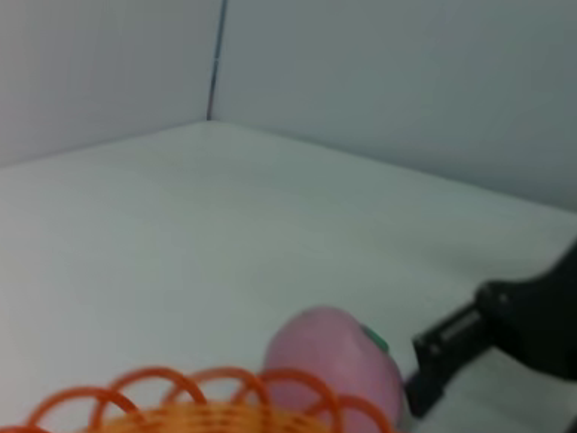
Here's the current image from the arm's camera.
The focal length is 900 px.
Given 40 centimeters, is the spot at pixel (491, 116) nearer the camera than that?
no

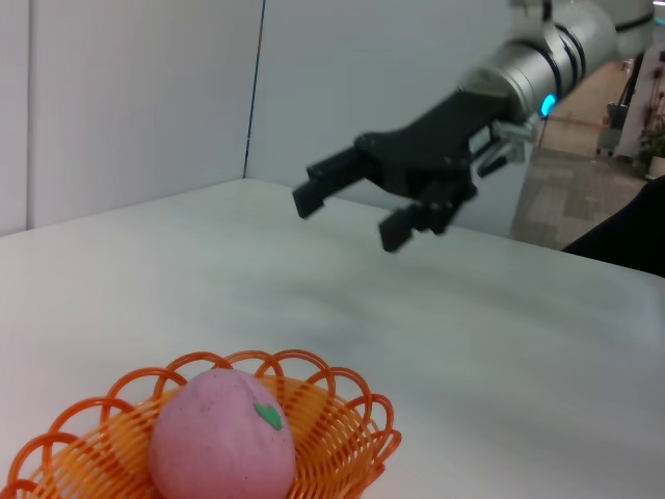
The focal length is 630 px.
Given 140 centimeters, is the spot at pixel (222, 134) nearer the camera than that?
yes

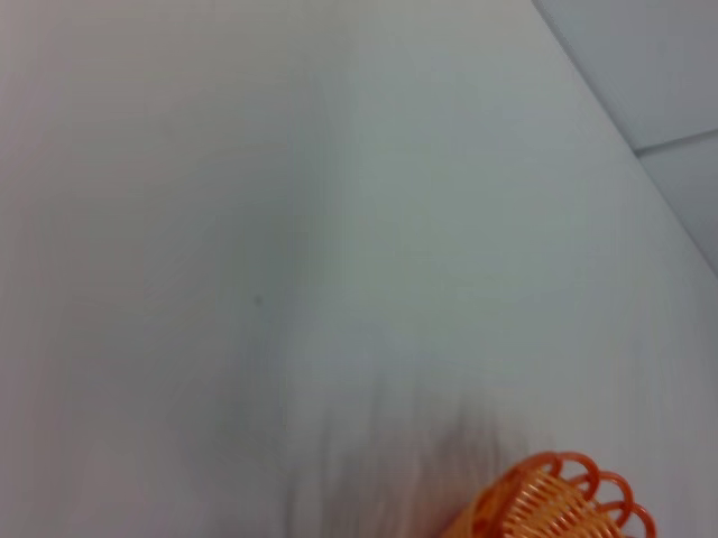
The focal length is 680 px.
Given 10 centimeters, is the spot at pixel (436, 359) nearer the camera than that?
no

